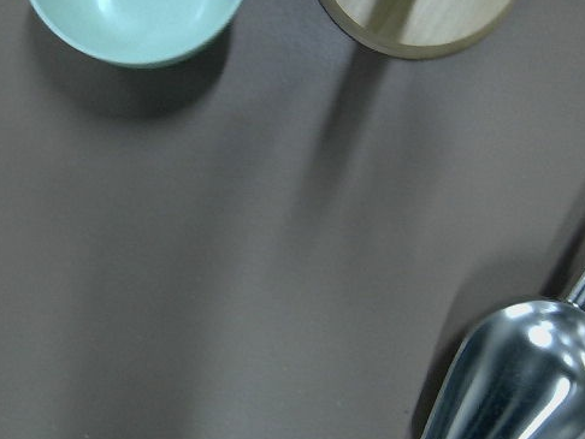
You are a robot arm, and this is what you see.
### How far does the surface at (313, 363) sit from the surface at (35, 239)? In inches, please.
Straight line: 7.9 inches.

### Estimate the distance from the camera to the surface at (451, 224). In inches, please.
Its depth is about 15.0 inches.

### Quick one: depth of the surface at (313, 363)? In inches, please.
Looks like 14.5 inches.

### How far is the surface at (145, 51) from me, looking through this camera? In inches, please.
I'd estimate 13.9 inches.

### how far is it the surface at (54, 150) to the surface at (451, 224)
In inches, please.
roughly 10.6 inches

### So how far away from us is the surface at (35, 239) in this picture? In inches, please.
Close to 14.1 inches.

